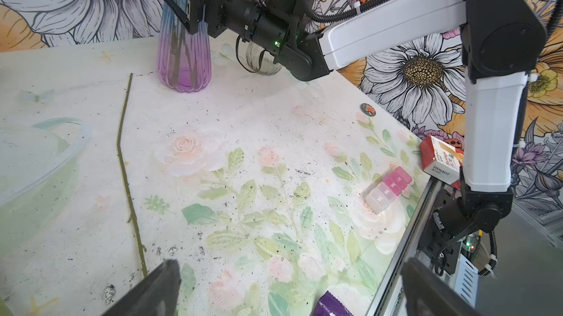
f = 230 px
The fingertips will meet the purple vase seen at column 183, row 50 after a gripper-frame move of 0.197 m to the left, 0.042 m up and 0.399 m forward.
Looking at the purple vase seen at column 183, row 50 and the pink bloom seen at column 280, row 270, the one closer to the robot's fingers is the pink bloom.
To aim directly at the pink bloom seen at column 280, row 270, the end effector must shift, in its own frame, down.
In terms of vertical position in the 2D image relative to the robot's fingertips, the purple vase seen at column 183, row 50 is further up.
